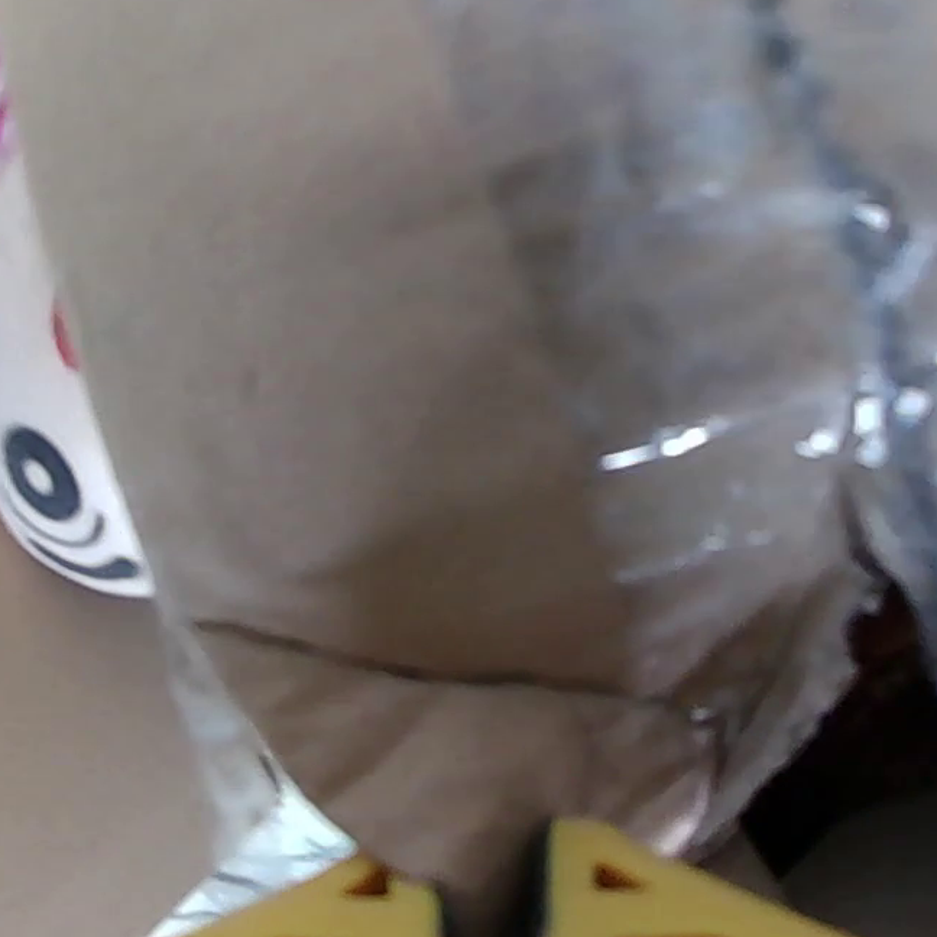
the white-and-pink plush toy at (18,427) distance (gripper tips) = 124 millimetres.
